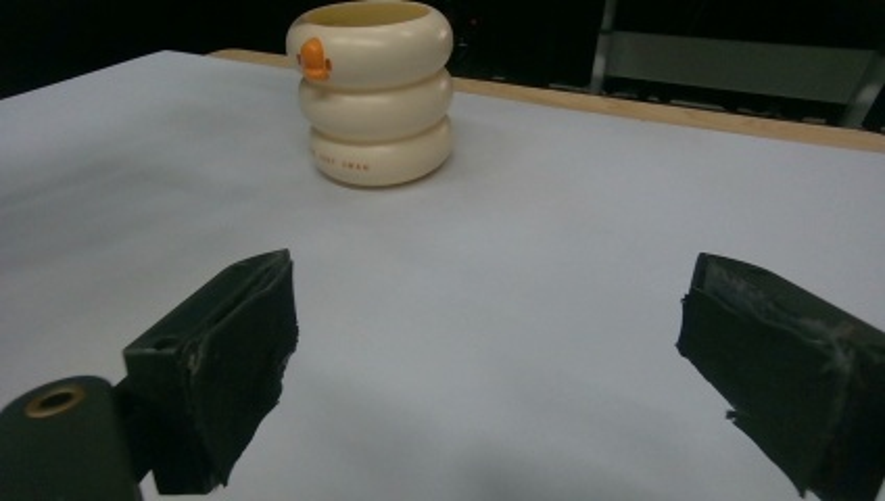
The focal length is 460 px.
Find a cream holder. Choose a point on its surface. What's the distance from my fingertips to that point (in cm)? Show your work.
Where the fingertips would meet: at (477, 276), depth ≈ 11.2 cm
Cream holder: at (370, 46), depth ≈ 24.6 cm
Forward = object depth − fingertip depth = 24.6 − 11.2 = 13.4 cm
Right of the fingertips ≈ -4.8 cm
Down from the fingertips ≈ -11.7 cm
Total distance = √(forward² + right² + down²) = √(13.4² + (-4.8)² + (-11.7)²) = 18.4 cm
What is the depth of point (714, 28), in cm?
143.2
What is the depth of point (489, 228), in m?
0.27
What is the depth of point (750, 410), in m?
0.07
